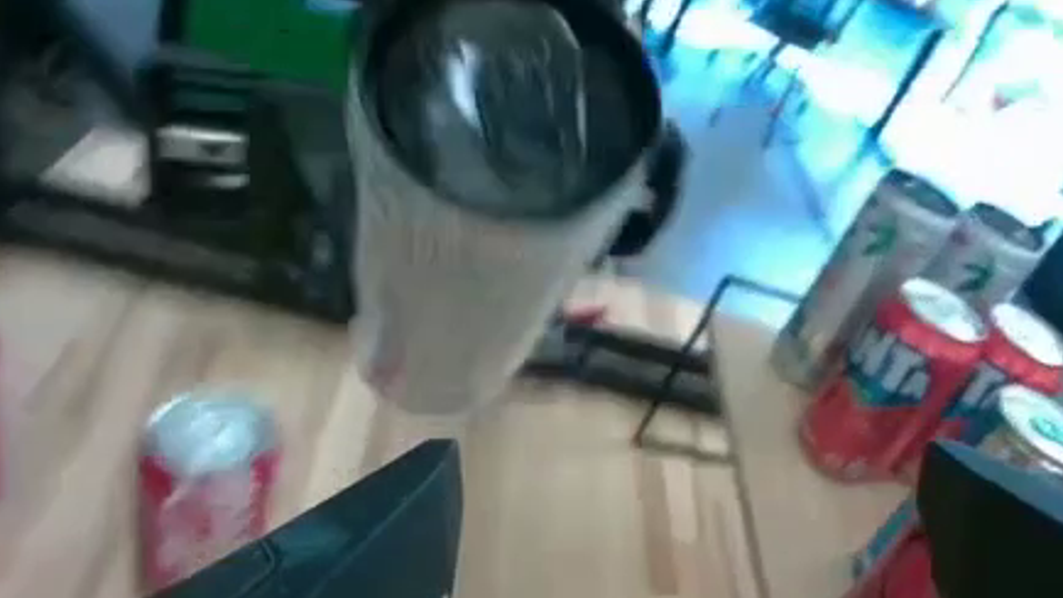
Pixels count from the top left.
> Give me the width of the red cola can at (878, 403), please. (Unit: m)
0.064 metres
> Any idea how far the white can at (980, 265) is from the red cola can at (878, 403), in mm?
126 millimetres
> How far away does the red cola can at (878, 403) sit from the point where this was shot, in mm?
464 millimetres
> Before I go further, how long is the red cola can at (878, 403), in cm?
13.3 centimetres
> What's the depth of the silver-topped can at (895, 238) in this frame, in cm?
49.9 centimetres
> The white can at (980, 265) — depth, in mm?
510 millimetres
